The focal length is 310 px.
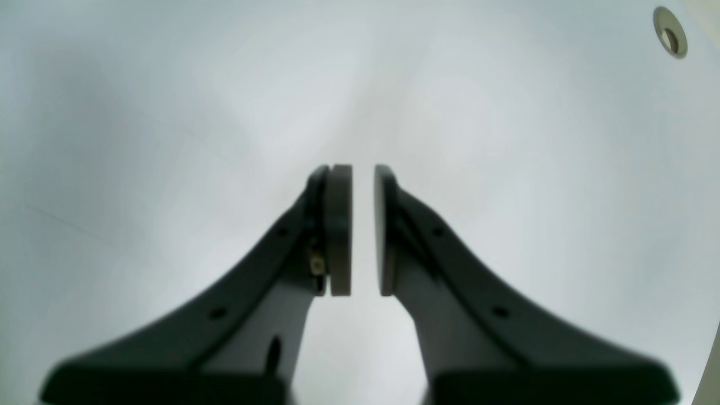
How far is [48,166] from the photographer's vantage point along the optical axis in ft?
0.63

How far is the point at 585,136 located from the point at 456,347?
32.2cm

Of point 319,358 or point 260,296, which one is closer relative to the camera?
point 260,296

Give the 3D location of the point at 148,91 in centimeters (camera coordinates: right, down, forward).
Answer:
(-14.4, -7.6, 20.9)

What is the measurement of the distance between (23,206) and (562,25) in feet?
1.50

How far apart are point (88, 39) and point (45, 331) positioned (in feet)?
0.62

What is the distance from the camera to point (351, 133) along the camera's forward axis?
0.24 metres

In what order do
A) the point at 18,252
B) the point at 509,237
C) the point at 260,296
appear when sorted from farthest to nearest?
1. the point at 509,237
2. the point at 18,252
3. the point at 260,296

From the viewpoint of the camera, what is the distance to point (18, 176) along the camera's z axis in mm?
188

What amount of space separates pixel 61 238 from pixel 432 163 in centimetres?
26.3

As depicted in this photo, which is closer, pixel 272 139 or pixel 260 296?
pixel 260 296

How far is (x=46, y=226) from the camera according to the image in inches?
7.48

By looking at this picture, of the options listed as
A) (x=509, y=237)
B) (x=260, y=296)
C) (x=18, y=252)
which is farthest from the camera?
(x=509, y=237)

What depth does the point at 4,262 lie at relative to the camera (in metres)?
0.18

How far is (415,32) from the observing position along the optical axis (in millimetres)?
260

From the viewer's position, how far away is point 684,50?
1.158 feet

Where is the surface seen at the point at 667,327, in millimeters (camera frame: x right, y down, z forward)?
(308, 125, 304)

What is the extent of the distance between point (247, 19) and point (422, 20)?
14.2 centimetres

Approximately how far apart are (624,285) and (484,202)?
17.2cm

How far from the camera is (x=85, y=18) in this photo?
0.20 m

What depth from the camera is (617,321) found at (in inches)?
11.40

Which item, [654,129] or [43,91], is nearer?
[43,91]

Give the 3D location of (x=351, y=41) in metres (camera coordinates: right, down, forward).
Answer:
(-0.007, -0.129, 0.246)
